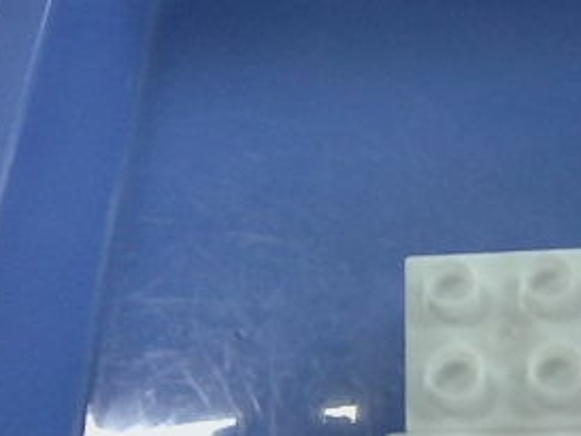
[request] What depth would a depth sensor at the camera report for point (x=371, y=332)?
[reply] 0.187 metres
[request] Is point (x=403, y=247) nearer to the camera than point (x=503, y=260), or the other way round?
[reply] point (x=503, y=260)
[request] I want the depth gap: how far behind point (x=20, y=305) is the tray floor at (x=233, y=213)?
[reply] 0.029 metres
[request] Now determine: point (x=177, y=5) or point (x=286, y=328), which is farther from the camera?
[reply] point (x=177, y=5)
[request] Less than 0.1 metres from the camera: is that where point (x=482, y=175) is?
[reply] no
